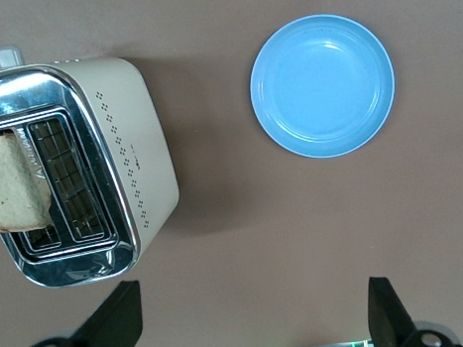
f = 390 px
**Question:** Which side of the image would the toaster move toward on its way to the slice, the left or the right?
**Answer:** left

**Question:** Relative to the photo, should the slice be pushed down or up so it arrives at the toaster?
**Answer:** up

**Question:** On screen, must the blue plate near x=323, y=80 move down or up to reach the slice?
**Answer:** down

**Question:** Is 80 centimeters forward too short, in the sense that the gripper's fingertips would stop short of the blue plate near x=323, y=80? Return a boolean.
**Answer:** False

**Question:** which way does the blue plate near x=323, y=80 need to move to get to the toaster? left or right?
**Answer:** left

